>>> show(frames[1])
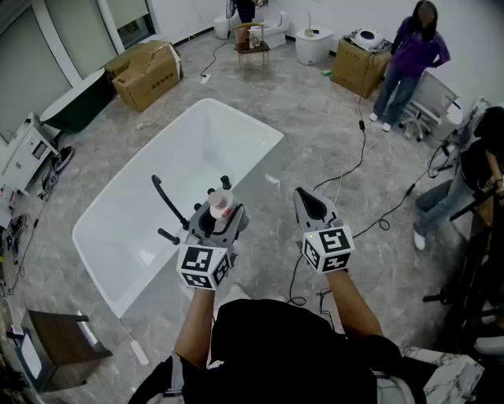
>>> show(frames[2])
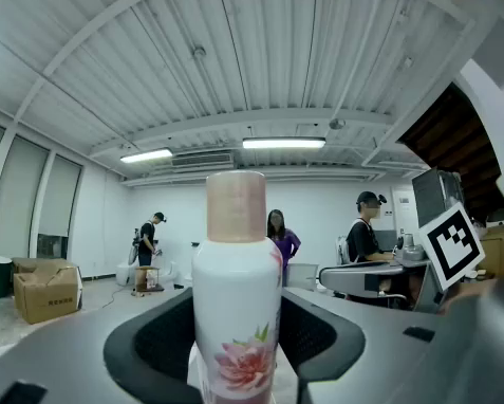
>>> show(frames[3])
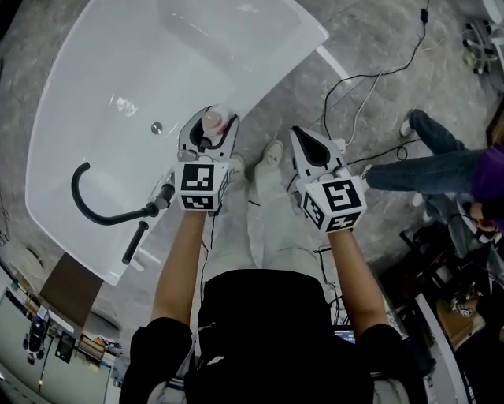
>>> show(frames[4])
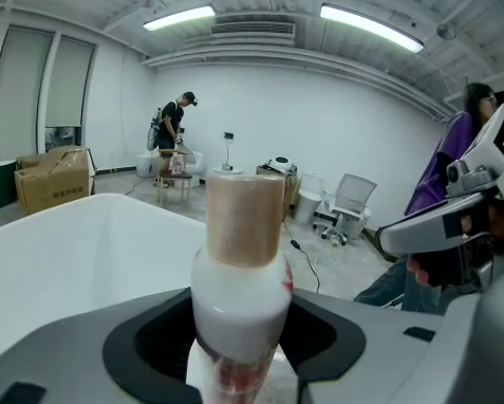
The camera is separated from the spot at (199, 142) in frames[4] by three hundred nine centimetres.
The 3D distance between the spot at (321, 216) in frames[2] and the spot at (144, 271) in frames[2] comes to three hundred forty-six centimetres.
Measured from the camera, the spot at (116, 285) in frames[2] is two hundred forty-five centimetres away.
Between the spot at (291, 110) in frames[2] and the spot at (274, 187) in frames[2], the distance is one hundred seventy-seven centimetres.
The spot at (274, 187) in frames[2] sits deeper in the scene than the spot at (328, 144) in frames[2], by ninety-nine centimetres.
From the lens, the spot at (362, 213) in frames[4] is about one hundred ninety-one centimetres away.
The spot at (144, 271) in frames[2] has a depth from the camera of two hundred centimetres.
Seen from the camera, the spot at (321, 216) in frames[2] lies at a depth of three hundred twenty-nine centimetres.
